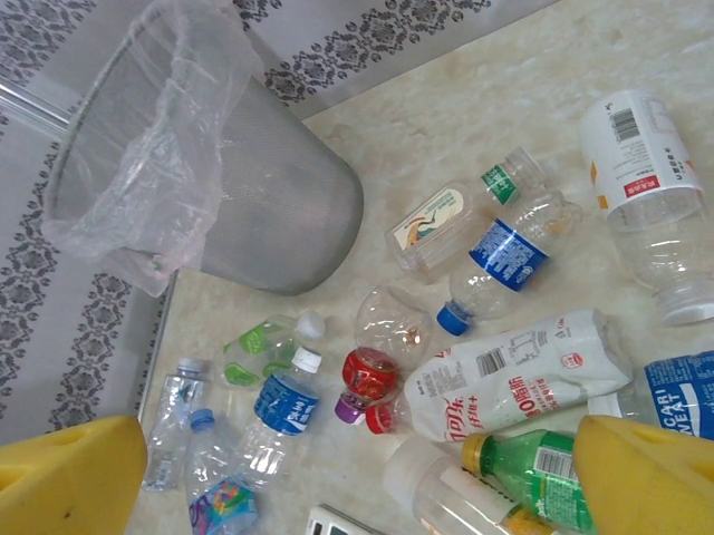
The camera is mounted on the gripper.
Operator: Which direction, right or left as seen by the camera, moves the white cap near <413, 459> horizontally farther from the green bottle near <531, 463>?
Robot: left
Operator: Swinging the camera left or right would put the green bottle near <531, 463> farther from the centre of view. Which is it?
Robot: left
Operator: Coming at the white cap near <413, 459> from the side opposite the gripper: is that from the left or right in the image?
Robot: right
